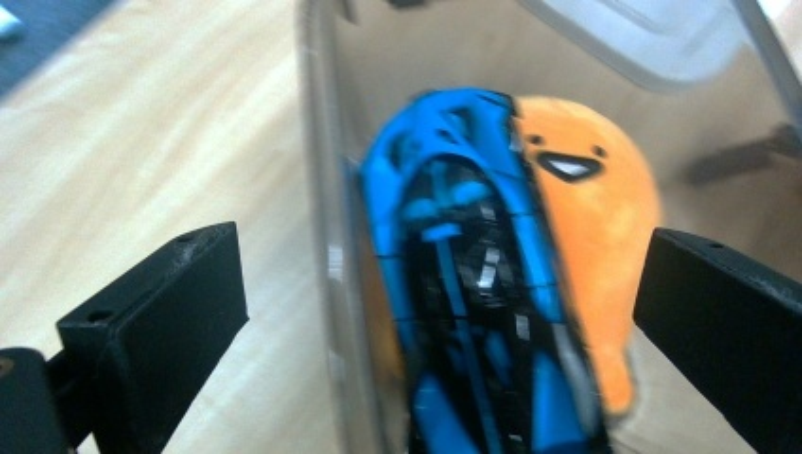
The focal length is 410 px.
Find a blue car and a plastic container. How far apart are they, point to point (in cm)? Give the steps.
Blue car: pixel (502, 394), depth ≈ 12.5 cm
Plastic container: pixel (384, 52), depth ≈ 29.9 cm
Gap in the image plane ≈ 18.4 cm
Depth gap = 29.9 - 12.5 = 17.4 cm
Distance = √(gap in the image plane² + depth gap²) = √(18.4² + 17.4²) = 25.3 cm
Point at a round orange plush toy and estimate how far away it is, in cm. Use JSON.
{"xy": [594, 180], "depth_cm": 16.5}
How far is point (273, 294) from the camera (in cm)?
25.2
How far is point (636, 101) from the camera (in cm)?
28.0
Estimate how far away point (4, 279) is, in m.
0.26
